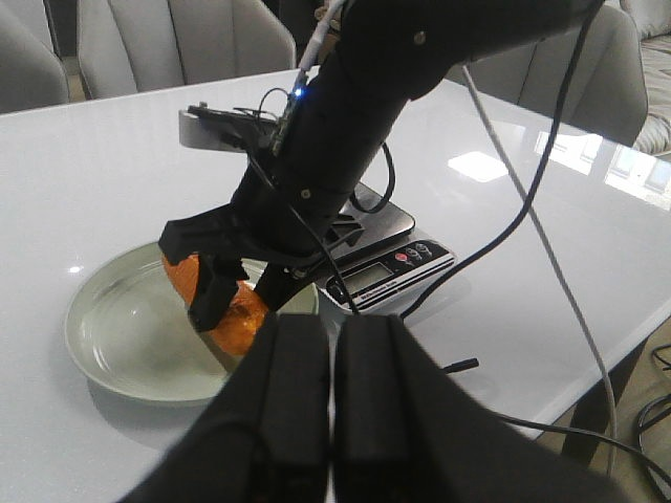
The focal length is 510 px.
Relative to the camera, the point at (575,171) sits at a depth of 75.0 centimetres.
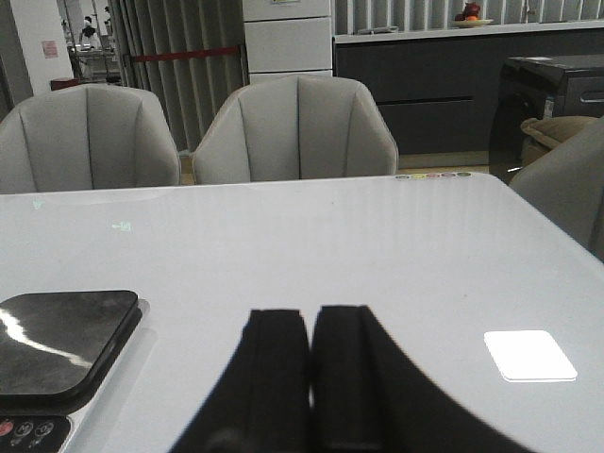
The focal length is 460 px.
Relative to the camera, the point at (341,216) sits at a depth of 71.6 centimetres.
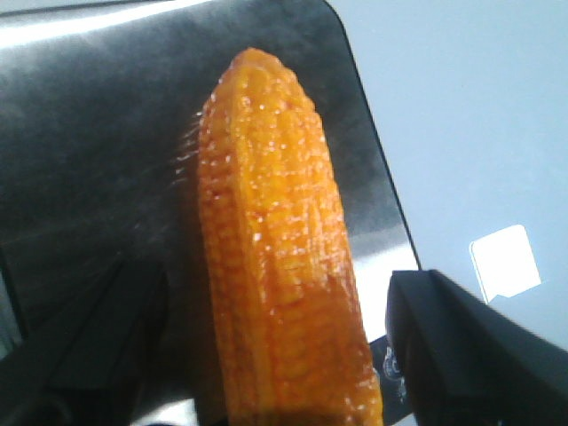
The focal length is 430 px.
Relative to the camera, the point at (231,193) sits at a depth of 11.7 centimetres.
